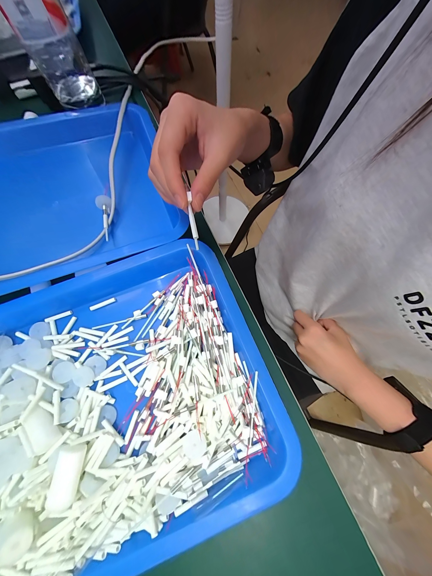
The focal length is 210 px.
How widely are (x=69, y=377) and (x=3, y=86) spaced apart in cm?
50.1

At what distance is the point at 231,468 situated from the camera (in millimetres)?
196

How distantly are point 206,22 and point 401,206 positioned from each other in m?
2.003

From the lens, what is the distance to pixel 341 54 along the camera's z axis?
0.698 feet

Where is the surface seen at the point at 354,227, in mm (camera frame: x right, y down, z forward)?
(148, -64, 219)

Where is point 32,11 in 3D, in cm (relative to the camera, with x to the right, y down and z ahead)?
(-19.2, -29.0, 21.6)

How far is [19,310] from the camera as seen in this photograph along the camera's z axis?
0.233 metres

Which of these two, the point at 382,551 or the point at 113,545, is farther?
the point at 382,551

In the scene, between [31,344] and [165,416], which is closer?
[165,416]

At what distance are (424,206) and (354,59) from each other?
152mm

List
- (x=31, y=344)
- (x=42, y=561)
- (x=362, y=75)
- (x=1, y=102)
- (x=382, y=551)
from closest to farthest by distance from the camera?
(x=42, y=561)
(x=362, y=75)
(x=31, y=344)
(x=1, y=102)
(x=382, y=551)

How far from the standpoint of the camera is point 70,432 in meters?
0.195

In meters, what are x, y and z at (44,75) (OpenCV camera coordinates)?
(-0.237, -0.293, 0.285)

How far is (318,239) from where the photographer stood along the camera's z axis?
0.872ft

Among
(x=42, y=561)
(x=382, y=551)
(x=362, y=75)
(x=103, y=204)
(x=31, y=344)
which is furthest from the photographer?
(x=382, y=551)

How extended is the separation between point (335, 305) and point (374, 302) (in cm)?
7.0

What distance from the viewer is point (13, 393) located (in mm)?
198

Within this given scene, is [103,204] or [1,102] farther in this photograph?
[1,102]

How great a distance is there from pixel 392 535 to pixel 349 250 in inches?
31.11

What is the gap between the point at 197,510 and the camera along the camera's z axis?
17.2 cm

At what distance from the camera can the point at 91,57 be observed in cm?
49.5

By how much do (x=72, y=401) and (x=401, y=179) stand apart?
0.365m

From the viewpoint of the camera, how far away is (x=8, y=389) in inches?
7.83
